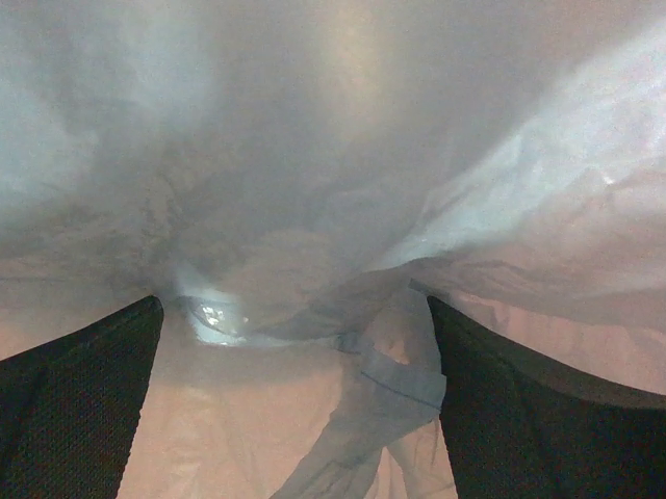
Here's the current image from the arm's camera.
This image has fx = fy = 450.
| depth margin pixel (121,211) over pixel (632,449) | 2.5 inches |
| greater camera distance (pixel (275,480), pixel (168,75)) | Pixel (275,480) |
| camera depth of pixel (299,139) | 4.1 inches |
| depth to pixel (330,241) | 4.8 inches |
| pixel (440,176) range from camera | 4.5 inches |
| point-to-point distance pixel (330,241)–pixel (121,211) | 2.3 inches |
